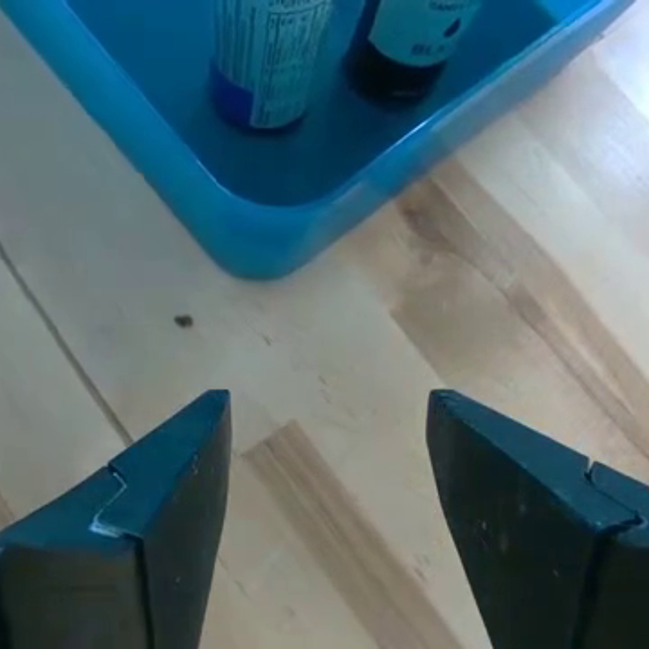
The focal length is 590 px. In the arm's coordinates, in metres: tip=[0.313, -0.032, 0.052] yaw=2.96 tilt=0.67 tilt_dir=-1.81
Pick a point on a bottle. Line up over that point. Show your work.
Bottle: at (271, 29)
Where the gripper would land: (312, 455)
Gap right in the picture ≈ -0.015 m
Gap up in the picture ≈ 0.103 m
Picture right, in the arm's axes = (cos(yaw), sin(yaw)) = (cos(2.96), sin(2.96)) = (-0.984, 0.181)
Picture up, in the arm's axes = (-sin(yaw), cos(yaw)) = (-0.181, -0.984)
Move = gap right * picture right + gap up * picture up = -0.015 * (-0.984, 0.181) + 0.103 * (-0.181, -0.984) = (-0.004, -0.104) m
New position = tip + move = (0.313, -0.032) + (-0.004, -0.104) = (0.309, -0.136) m
Distance to move = sqrt((-0.004)^2 + (-0.104)^2) = 0.104 m
Lined up before the move (within 0.02 m)? 0.104 >= 0.02, so no
